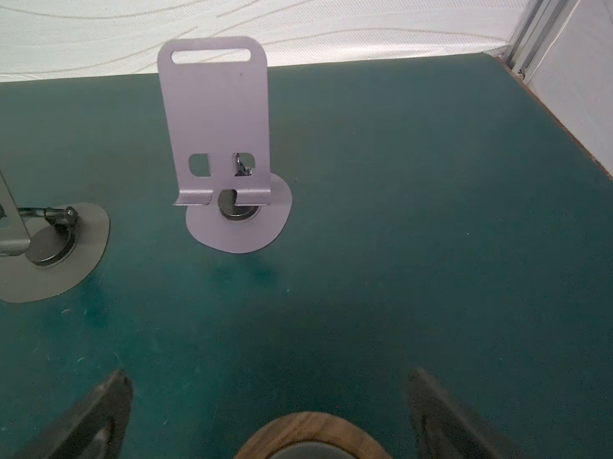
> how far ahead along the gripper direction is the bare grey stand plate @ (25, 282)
10.1 centimeters along the approach axis.
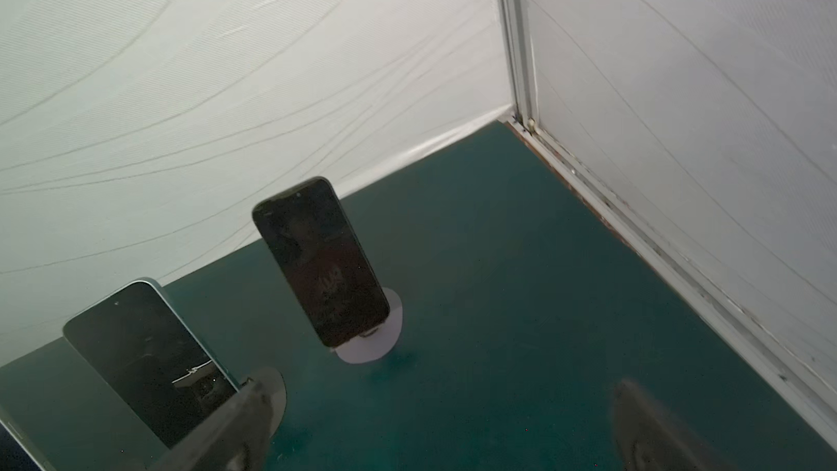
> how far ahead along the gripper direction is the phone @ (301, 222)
21.0 centimeters along the approach axis.
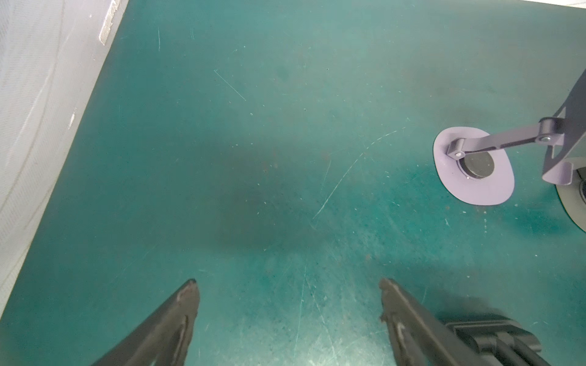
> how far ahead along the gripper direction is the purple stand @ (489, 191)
11.7 centimeters along the approach axis.
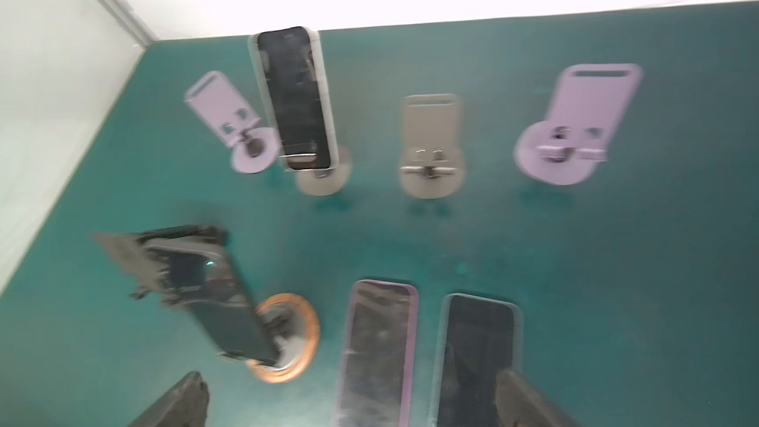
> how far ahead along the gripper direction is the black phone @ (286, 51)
28.7 centimeters along the approach axis.
